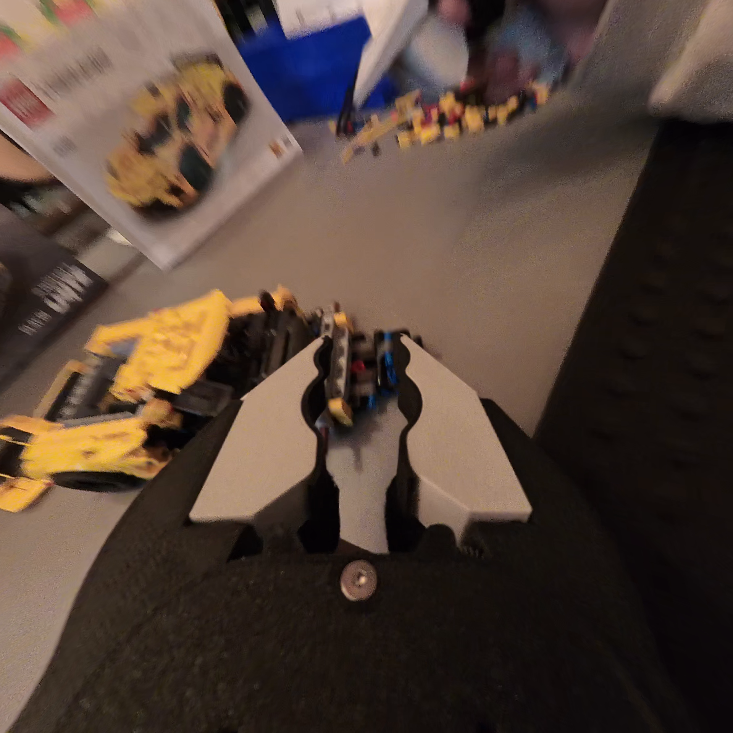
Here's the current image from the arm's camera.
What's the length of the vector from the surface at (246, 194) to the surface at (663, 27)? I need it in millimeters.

417 millimeters

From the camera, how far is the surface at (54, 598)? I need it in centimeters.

19.0 centimeters

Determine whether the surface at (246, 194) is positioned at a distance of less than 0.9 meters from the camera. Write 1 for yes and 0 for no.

1

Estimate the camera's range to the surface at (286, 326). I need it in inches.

7.6 inches

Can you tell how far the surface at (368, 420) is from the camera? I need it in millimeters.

190 millimeters

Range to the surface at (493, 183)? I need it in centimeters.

27.5 centimeters

